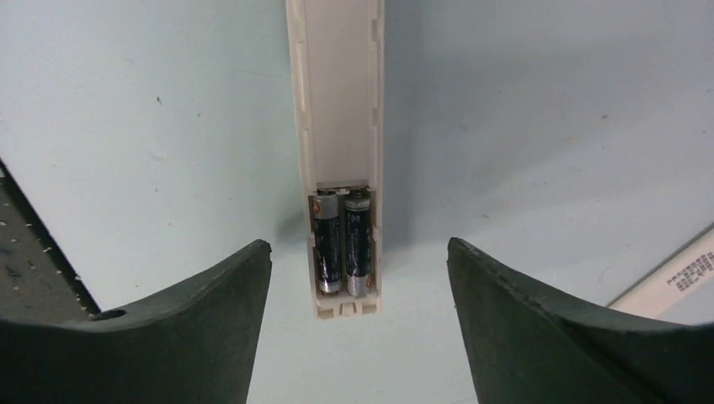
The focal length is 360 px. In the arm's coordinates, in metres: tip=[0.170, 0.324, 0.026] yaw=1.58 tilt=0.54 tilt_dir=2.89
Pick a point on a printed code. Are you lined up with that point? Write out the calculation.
Printed code: pixel (695, 275)
Spot straight below the gripper: (358, 245)
Offset right in the image ≈ 0.198 m
Offset up in the image ≈ -0.043 m
Image right, in the arm's axes = (cos(yaw), sin(yaw)) = (cos(1.58), sin(1.58)) = (-0.009, 1.000)
Image up, in the arm's axes = (-sin(yaw), cos(yaw)) = (-1.000, -0.009)
Move = offset right × image right + offset up × image up = 0.198 × (-0.009, 1.000) + (-0.043) × (-1.000, -0.009) = (0.041, 0.198) m
Target = tip + move = (0.170, 0.324) + (0.041, 0.198) = (0.211, 0.522) m
Length of the move = √(0.041² + 0.198²) = 0.202 m
Lined up (within 0.02 m)? 0.202 ≥ 0.02, so no
